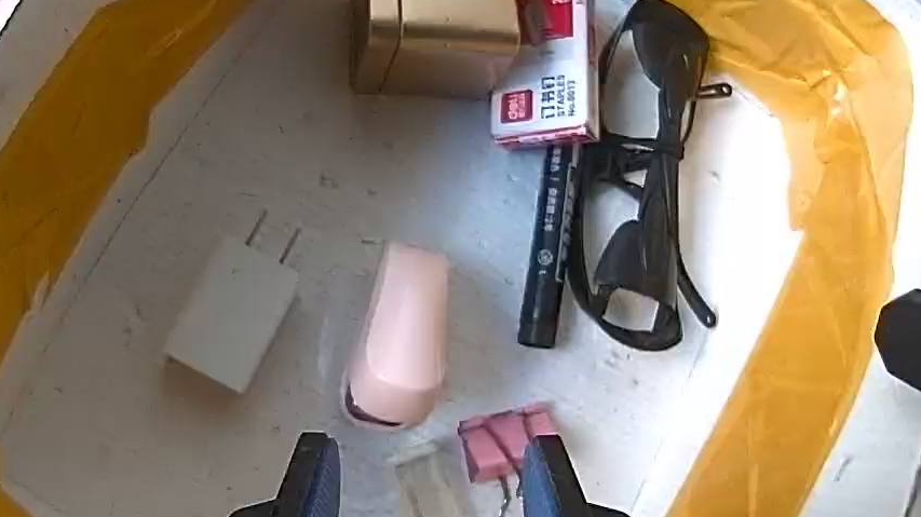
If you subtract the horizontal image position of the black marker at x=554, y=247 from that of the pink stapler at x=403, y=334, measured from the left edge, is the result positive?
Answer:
No.
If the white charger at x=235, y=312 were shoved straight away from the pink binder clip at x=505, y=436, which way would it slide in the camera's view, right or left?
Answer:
Left.
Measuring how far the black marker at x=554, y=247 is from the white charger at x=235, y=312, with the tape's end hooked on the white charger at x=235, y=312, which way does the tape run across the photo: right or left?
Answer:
Right.
